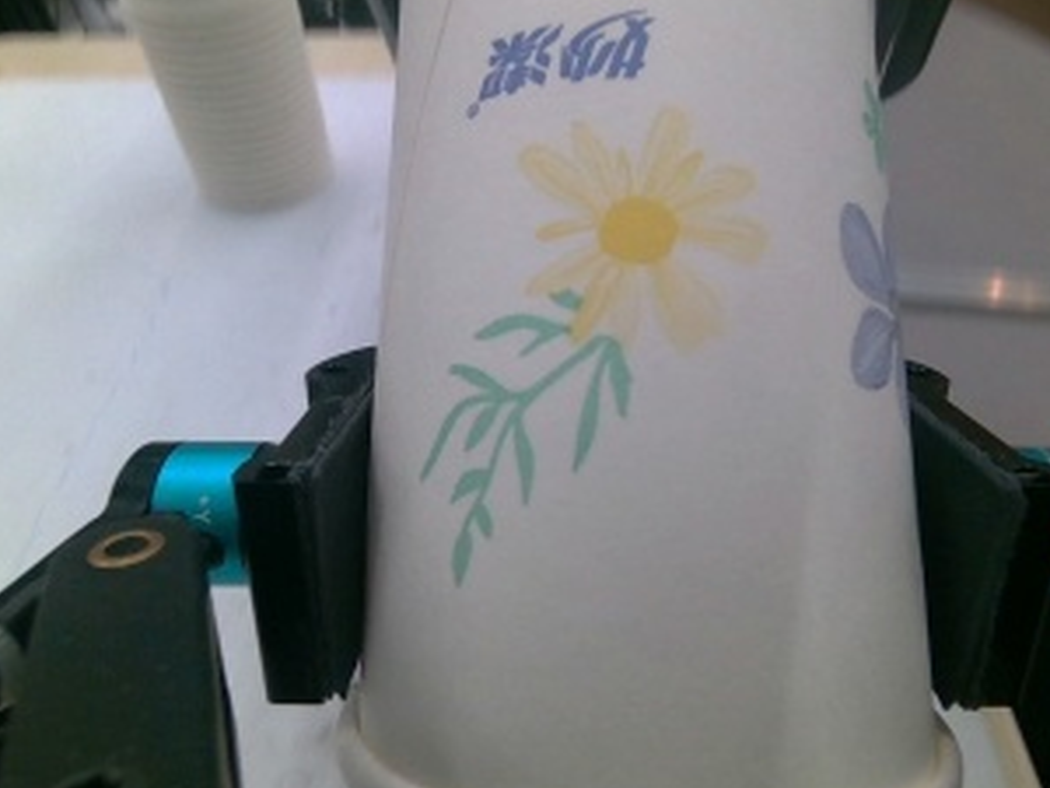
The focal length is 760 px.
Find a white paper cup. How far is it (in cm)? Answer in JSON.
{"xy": [218, 22], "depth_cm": 32.2}
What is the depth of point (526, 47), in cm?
8.0
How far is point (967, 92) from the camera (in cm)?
189.8
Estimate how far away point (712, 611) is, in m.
0.068
